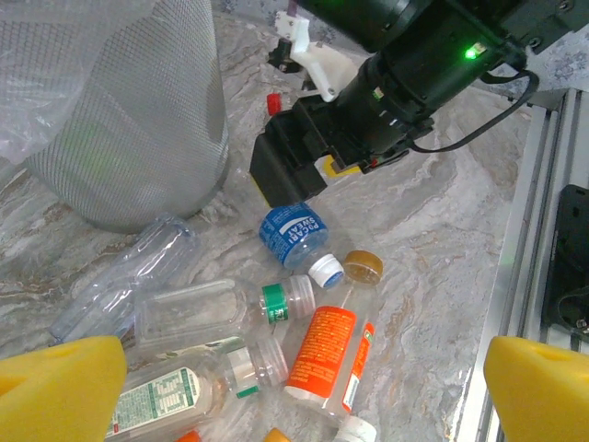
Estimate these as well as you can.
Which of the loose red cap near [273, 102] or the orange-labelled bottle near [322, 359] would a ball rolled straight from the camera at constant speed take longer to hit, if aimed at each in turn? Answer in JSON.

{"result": "the loose red cap"}

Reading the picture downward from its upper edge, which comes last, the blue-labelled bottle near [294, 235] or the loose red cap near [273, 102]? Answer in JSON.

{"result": "the blue-labelled bottle"}

